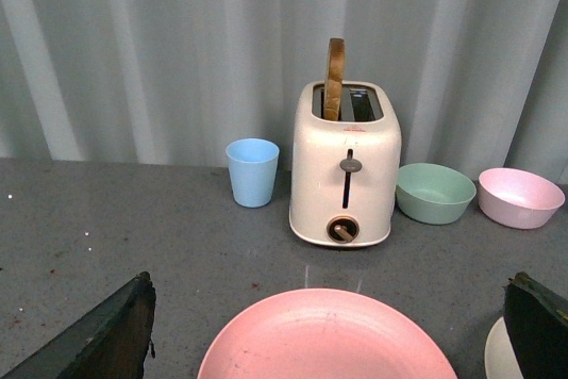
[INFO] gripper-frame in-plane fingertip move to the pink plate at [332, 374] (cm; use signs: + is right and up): [+3, -28]
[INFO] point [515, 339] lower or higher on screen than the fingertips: lower
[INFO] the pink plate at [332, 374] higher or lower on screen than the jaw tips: lower
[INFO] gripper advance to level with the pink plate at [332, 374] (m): 0.19
